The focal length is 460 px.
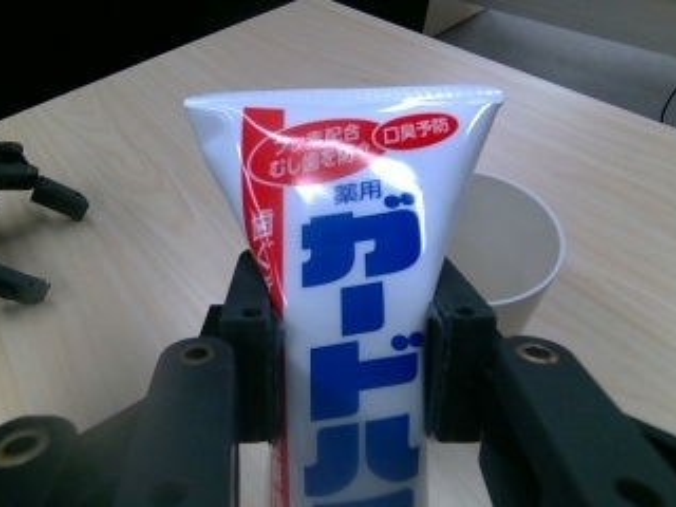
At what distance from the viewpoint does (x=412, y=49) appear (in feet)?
1.654

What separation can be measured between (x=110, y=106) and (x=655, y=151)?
1.636 ft

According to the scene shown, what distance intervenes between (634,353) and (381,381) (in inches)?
9.14

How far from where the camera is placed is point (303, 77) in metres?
0.481

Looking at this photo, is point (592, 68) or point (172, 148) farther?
point (592, 68)

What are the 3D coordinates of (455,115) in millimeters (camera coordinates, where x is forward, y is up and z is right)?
(80, 24, 20)

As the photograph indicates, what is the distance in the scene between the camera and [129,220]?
349 millimetres

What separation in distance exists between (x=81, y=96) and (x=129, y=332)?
0.345m

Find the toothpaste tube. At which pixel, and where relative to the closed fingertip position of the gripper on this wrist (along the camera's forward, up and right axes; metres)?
(347,286), offset (-0.031, 0.001, 0.003)

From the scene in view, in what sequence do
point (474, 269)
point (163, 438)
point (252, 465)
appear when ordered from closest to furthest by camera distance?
1. point (163, 438)
2. point (252, 465)
3. point (474, 269)

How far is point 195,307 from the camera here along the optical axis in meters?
0.290

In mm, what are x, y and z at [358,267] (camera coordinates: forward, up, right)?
(81, -2, 3)

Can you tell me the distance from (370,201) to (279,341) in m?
0.029

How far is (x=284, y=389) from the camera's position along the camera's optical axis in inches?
3.27

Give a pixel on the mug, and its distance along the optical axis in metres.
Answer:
(503, 254), 0.228 metres

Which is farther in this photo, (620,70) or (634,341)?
(620,70)

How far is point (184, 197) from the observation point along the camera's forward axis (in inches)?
14.27

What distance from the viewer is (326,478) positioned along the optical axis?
0.282 ft

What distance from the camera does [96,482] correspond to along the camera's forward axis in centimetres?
5.4
